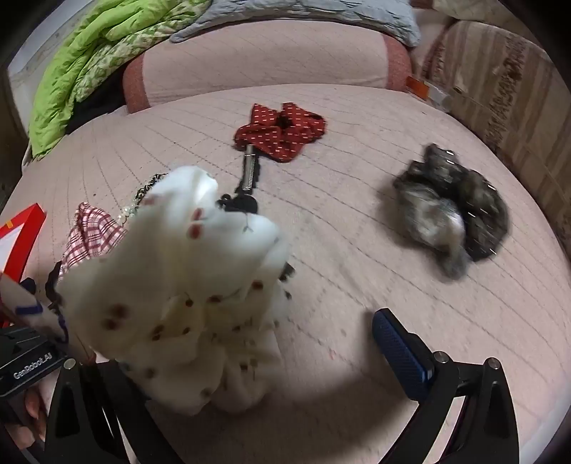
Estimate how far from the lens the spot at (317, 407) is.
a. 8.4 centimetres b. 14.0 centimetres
a.
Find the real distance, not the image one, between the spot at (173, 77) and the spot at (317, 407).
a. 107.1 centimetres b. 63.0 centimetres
b.
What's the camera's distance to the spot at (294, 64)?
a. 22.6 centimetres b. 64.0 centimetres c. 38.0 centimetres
c.
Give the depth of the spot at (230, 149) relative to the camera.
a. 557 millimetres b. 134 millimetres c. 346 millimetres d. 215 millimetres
d.
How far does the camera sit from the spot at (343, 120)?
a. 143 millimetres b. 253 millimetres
b.
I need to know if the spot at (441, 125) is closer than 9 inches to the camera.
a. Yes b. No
b.
